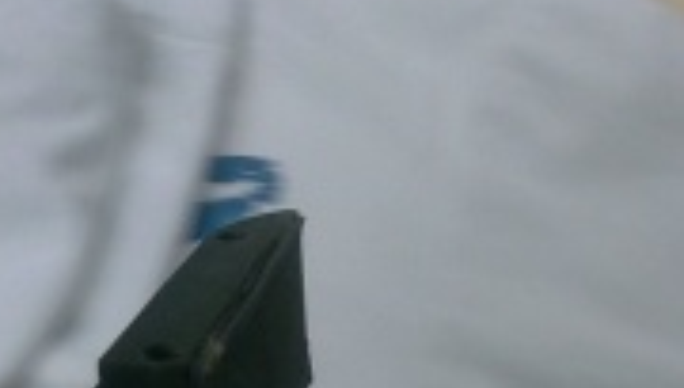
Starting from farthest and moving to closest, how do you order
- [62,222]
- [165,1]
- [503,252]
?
[165,1]
[62,222]
[503,252]

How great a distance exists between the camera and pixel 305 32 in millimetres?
193

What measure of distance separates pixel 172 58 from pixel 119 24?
1.9cm

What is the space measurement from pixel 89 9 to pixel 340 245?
0.308 ft

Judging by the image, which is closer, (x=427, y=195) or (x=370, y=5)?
(x=427, y=195)

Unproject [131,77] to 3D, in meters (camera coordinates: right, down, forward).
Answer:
(-0.046, -0.026, 0.195)

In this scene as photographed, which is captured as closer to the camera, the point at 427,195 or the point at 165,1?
the point at 427,195

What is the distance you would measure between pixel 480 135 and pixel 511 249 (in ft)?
0.09

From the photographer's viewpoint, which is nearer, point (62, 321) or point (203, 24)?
point (62, 321)

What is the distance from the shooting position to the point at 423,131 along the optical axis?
0.563 feet

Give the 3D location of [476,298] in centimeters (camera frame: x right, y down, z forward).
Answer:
(2.5, 1.9, 14.9)

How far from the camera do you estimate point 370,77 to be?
18.2 cm

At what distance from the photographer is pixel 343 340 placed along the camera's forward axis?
0.491 feet

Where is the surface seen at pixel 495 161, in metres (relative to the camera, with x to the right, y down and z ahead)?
(0.031, -0.006, 0.164)

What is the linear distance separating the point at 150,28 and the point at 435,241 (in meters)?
0.09

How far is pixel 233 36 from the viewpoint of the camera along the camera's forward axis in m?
0.20

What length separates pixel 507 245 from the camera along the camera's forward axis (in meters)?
0.15

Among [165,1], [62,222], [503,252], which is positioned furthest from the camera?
[165,1]

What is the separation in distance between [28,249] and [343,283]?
6.5 centimetres

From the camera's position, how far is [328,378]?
14.7 centimetres

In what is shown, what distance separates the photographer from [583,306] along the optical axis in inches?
5.65

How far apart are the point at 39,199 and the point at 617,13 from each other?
130mm

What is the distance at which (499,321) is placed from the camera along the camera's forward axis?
145mm
